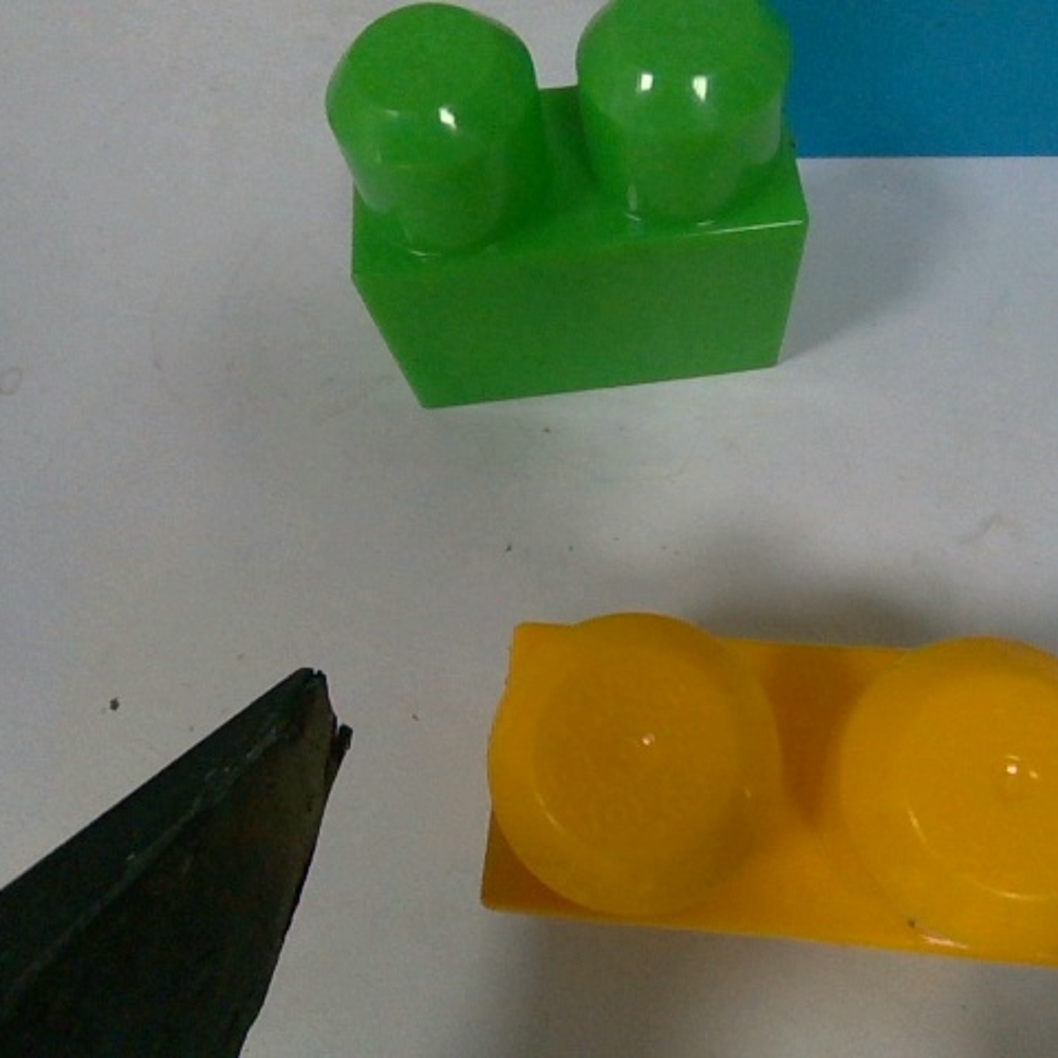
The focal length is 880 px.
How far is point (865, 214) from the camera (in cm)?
16.5
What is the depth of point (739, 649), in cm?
9.5
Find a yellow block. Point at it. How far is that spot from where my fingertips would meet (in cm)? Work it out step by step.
Where the fingertips would meet: pixel (688, 702), depth ≈ 10.2 cm
Yellow block: pixel (946, 799), depth ≈ 7.2 cm
Ahead = object depth − fingertip depth = 7.2 − 10.2 = -3.0 cm
Right of the fingertips ≈ 1.8 cm
Down from the fingertips ≈ 0.3 cm
Total distance = √(ahead² + right² + down²) = √((-3.0)² + 1.8² + 0.3²) = 3.5 cm
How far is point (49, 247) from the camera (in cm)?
17.6
